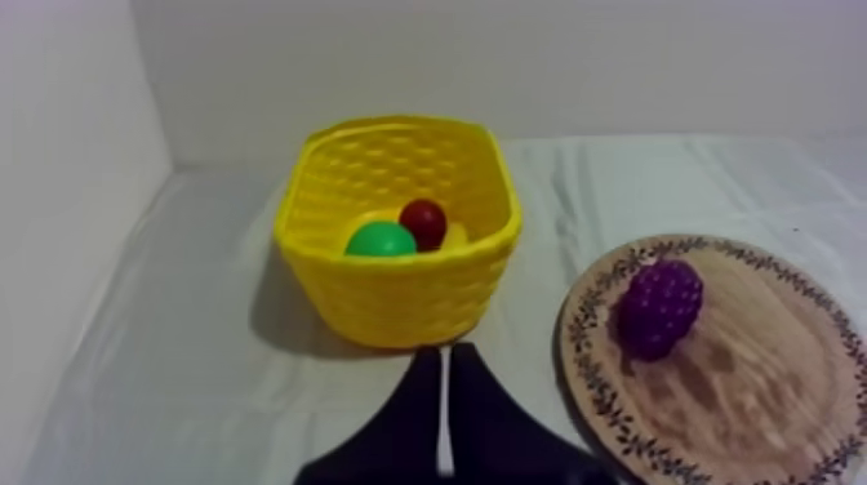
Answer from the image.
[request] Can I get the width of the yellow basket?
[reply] 17.5 cm
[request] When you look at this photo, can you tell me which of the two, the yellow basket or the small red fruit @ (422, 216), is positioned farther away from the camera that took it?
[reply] the small red fruit
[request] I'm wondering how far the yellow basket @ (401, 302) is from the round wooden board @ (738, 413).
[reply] 27.2 cm
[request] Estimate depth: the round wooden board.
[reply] 31.3 cm
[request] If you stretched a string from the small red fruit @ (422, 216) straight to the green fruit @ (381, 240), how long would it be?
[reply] 6.2 cm
